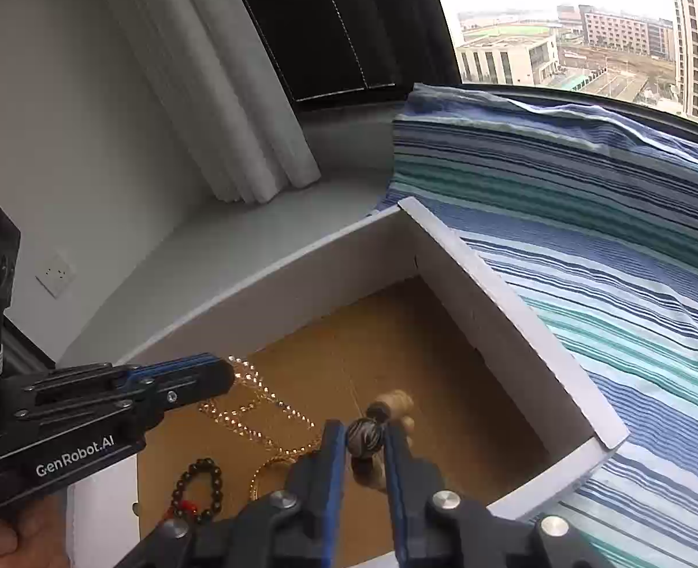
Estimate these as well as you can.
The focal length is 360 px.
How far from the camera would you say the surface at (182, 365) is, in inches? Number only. 6.3
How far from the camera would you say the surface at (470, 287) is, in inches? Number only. 11.1
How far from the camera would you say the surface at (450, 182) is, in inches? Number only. 21.0
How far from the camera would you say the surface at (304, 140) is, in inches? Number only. 27.6
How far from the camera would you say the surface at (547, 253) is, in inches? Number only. 15.5
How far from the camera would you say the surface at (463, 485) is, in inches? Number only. 9.6
